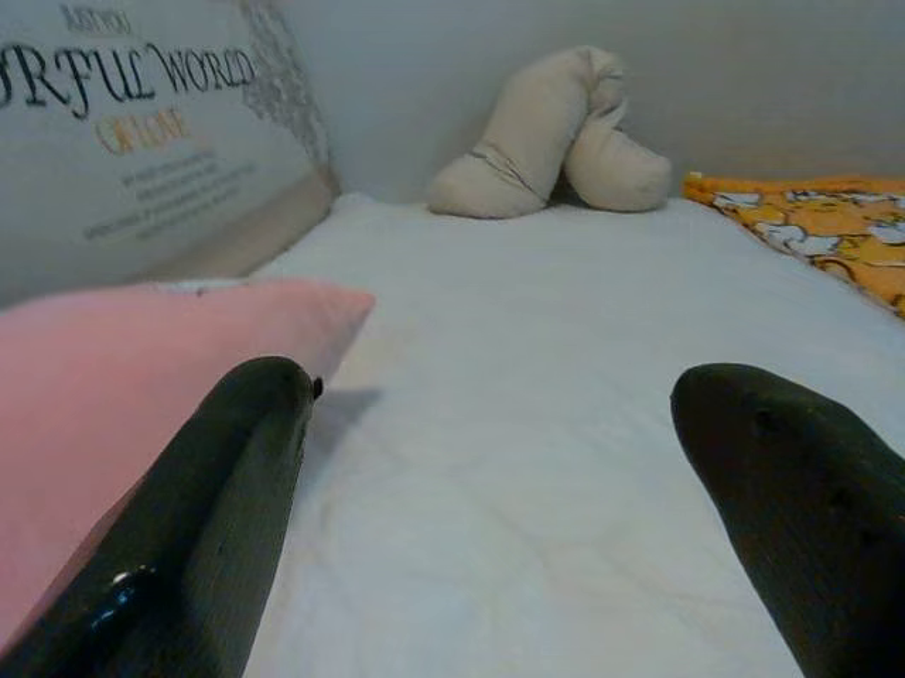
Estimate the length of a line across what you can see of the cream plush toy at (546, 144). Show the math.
True size: about 24.8 cm
Edges: (543, 60), (549, 197)
Size in pixels = sqrt((549 - 543)^2 + (197 - 60)^2) = 137 px
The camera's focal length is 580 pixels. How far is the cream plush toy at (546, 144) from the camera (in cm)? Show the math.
Depth = focal length * true size / size in pixels = 580 * 24.8 / 137 = 105.0 cm
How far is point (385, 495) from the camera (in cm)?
38.5
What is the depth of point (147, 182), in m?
0.665
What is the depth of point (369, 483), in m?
0.396
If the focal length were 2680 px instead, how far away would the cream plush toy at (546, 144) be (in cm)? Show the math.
Depth = focal length * true size / size in pixels = 2680 * 24.8 / 137 = 485.1 cm
